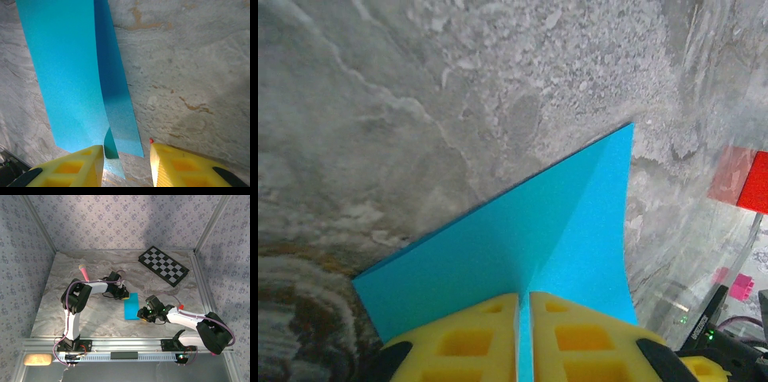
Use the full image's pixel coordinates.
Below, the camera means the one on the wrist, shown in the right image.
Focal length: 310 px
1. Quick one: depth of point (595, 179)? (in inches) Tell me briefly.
It's about 4.1 inches away.
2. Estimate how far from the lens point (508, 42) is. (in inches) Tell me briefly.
It's 2.5 inches away.
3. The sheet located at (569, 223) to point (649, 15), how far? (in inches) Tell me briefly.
About 2.8 inches.
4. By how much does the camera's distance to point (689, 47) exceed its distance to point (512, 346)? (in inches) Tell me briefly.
Close to 2.5 inches.
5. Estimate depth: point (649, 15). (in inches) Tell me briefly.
Maybe 3.9 inches.
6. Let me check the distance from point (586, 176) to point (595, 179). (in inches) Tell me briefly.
Estimated: 0.2 inches.
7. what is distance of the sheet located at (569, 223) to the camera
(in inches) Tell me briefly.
I'd estimate 3.9 inches.
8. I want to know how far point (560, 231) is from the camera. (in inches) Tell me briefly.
Roughly 3.9 inches.
